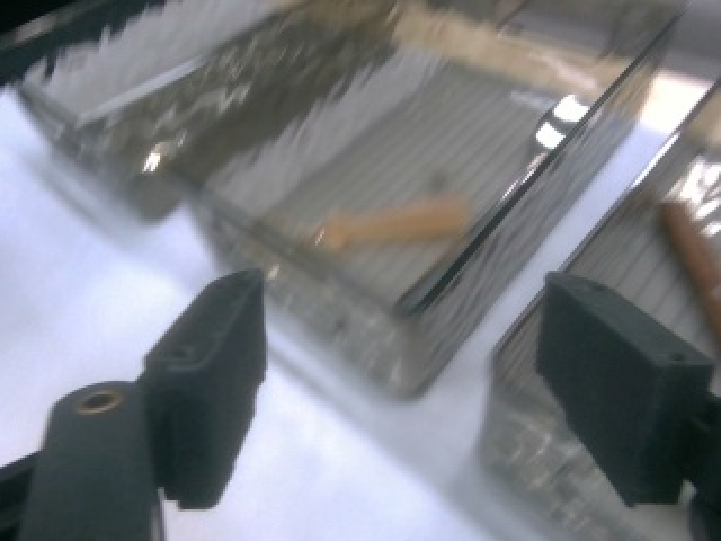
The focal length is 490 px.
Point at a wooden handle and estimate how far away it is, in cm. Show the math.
Pixel: (435, 219)
Edge pixels: (315, 232), (467, 215)
Apparent span = √((467 − 315)² + (232 − 215)²) = 153 px
True span ≈ 8.7 cm
Distance from the camera = focal length × true span ÷ apparent span = 490 × 8.7 ÷ 153 = 27.9 cm
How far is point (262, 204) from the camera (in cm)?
30.4
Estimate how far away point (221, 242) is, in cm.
25.4
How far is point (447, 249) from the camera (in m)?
0.279
